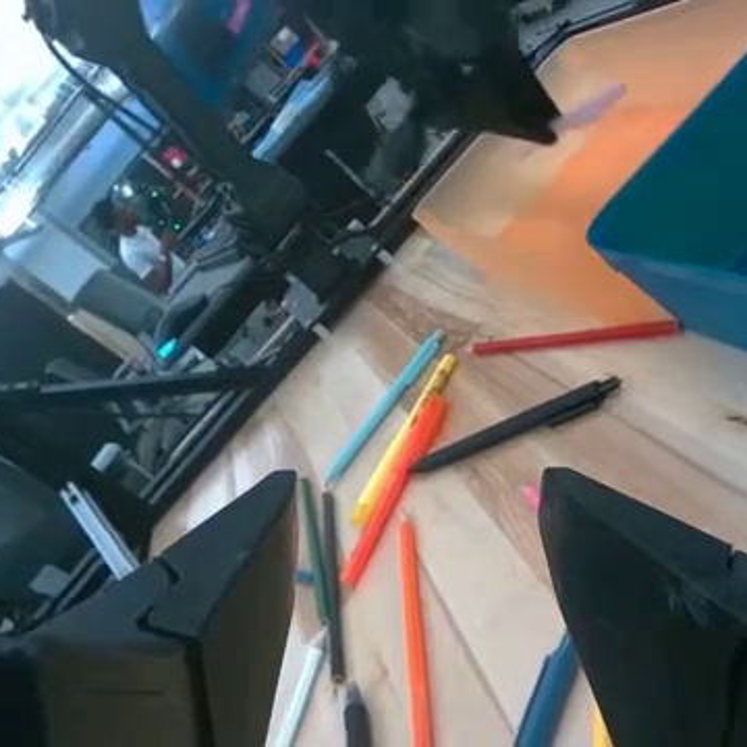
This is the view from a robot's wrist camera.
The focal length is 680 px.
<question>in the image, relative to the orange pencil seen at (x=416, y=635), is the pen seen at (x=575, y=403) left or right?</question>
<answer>right</answer>
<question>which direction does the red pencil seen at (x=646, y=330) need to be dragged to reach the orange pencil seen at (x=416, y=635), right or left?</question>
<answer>left</answer>
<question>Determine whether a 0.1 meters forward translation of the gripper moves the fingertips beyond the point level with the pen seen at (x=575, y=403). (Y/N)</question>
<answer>N.</answer>
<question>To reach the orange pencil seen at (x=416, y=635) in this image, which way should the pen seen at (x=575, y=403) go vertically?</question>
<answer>down</answer>
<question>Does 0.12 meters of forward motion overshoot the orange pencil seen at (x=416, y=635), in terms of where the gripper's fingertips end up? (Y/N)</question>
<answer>N.</answer>
